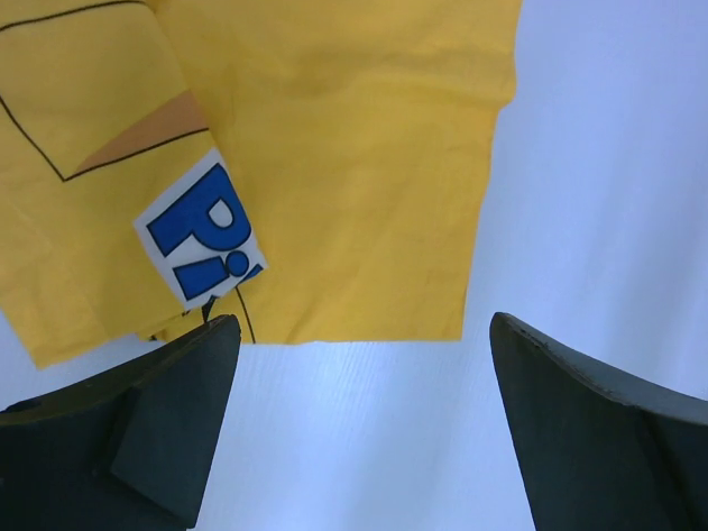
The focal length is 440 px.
What's the camera depth reading for the point at (401, 408)?
(1) 771 mm
(2) 378 mm
2
What's the camera depth reading for the point at (532, 483)?
(1) 113 mm
(2) 60 mm
1
What's the camera depth reading for the point at (679, 397)?
(1) 41 mm
(2) 76 mm
(3) 22 mm
(4) 12 mm
2
What's the camera depth reading for the point at (416, 174)?
(1) 344 mm
(2) 532 mm
1
What's the camera depth reading for the point at (622, 264)?
(1) 1369 mm
(2) 776 mm
(3) 440 mm
(4) 250 mm
3
